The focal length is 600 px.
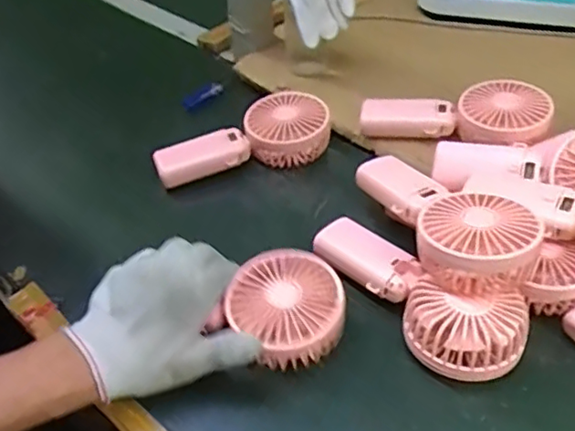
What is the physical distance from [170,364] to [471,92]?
0.389 m

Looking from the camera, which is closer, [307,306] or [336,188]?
[307,306]

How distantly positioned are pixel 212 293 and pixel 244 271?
0.031m

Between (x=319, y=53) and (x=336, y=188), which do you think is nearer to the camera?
(x=336, y=188)

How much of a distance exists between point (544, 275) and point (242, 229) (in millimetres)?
248

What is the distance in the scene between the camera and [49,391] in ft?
1.261

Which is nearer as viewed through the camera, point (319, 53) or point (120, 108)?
point (319, 53)

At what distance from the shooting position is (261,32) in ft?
2.376

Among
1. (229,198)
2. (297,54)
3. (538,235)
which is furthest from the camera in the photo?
(297,54)

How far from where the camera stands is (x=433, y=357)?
0.426 metres

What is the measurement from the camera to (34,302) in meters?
0.497

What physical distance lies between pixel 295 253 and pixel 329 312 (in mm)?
56

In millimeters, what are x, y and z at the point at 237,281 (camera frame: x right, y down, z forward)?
(-38, 51, 456)

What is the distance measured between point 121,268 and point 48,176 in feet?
1.921

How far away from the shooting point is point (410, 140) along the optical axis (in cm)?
61.0

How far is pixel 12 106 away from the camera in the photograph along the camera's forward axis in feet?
2.851

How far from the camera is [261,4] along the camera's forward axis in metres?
0.699

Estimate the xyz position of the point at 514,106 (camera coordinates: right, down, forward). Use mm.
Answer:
(216, -104, 569)

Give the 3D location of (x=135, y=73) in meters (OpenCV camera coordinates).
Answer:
(-0.257, -0.240, 1.009)

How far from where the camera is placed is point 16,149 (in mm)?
881

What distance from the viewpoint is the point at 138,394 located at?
412 millimetres

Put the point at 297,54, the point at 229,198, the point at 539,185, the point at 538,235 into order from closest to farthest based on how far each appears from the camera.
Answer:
the point at 538,235
the point at 539,185
the point at 229,198
the point at 297,54

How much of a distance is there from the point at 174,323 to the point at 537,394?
0.261 m
